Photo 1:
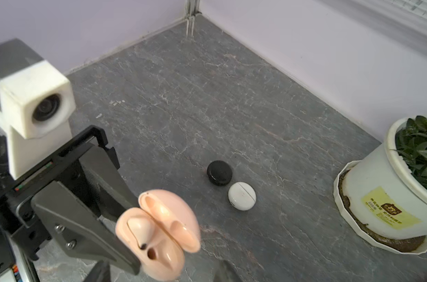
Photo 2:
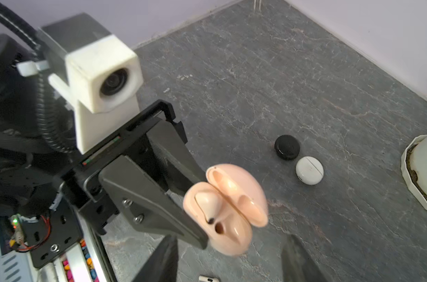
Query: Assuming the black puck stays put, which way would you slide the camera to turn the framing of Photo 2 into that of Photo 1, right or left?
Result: right
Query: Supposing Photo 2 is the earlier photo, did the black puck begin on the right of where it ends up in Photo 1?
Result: yes
